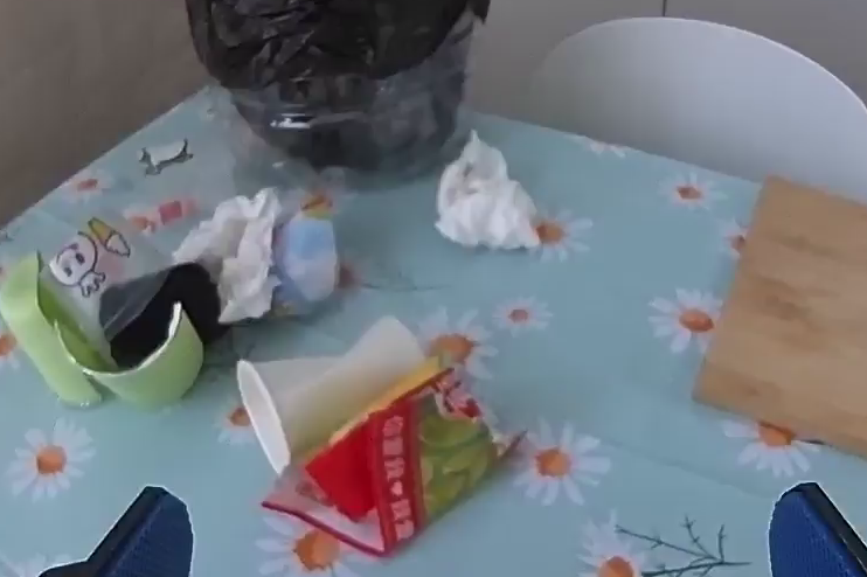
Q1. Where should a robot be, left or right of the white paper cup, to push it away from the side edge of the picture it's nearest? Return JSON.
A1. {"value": "left"}

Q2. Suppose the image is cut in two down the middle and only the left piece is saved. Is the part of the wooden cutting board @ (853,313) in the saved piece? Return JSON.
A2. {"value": "no"}

